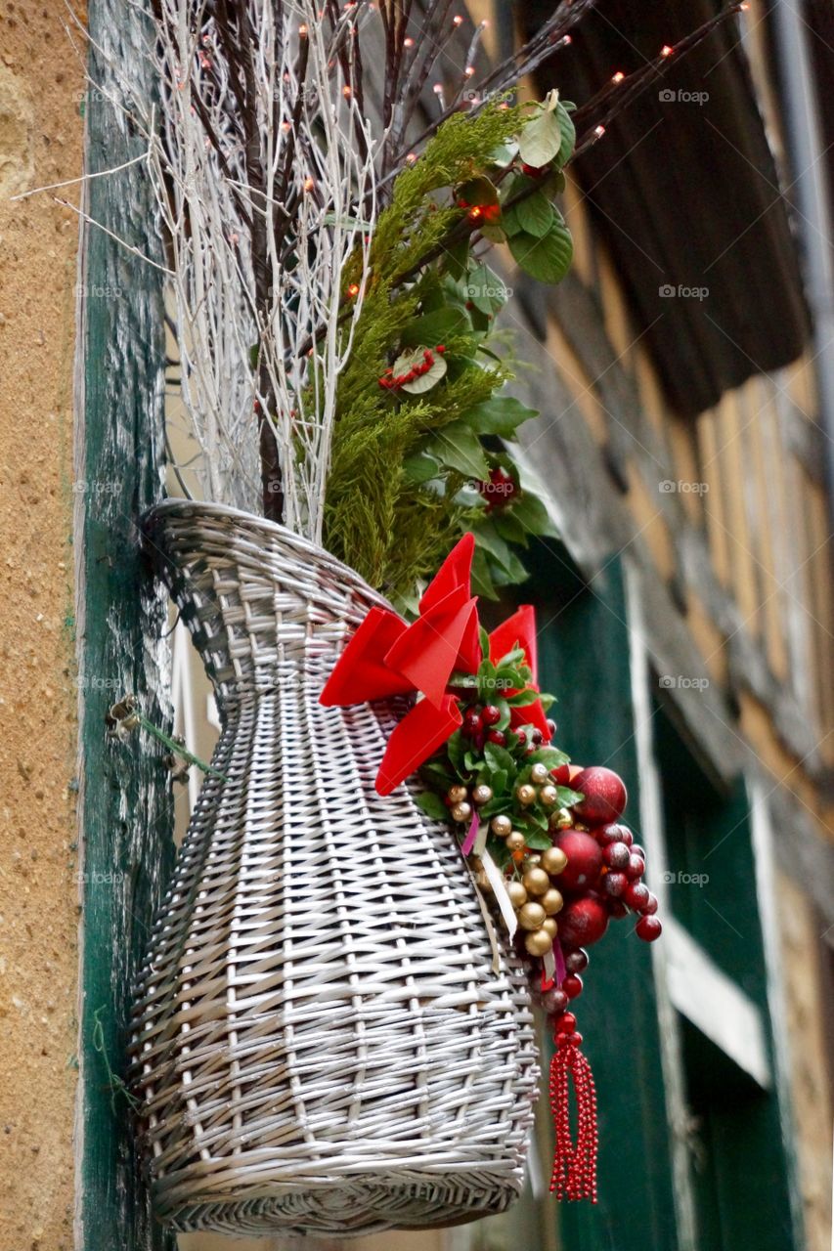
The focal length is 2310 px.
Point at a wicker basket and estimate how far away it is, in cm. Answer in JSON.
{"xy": [317, 936], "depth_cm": 133.2}
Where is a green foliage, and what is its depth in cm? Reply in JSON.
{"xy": [453, 322], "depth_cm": 163.9}
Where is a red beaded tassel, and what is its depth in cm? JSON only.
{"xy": [588, 1139], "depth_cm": 140.3}
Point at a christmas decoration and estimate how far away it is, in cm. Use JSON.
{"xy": [507, 805], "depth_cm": 142.7}
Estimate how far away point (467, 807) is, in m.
1.416
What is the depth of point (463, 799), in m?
1.421
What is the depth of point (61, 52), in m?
1.531
